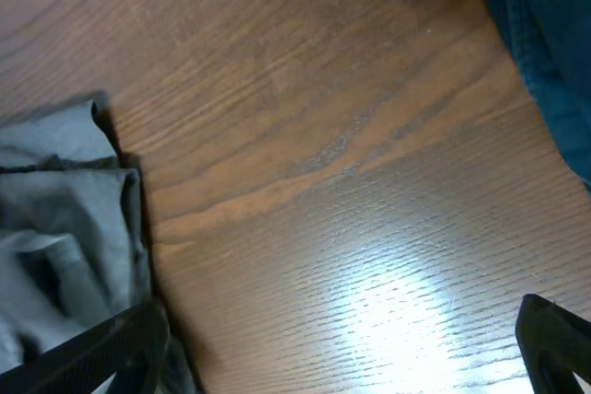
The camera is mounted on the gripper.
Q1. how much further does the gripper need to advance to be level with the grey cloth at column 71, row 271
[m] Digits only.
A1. 0.174

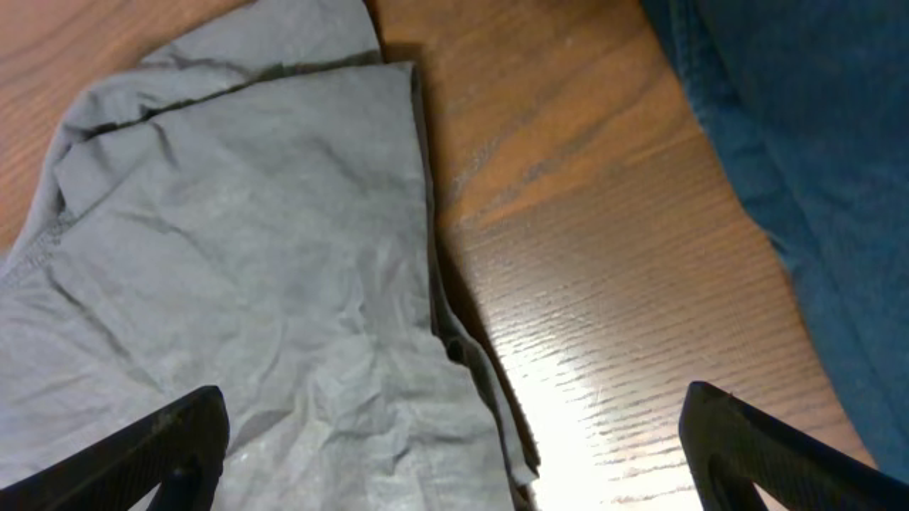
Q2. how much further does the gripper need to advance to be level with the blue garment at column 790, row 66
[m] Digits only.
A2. 0.113

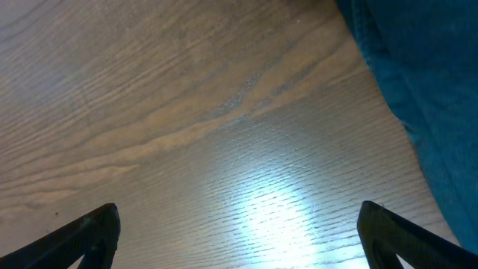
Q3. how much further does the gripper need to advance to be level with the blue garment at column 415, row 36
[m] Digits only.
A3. 0.113

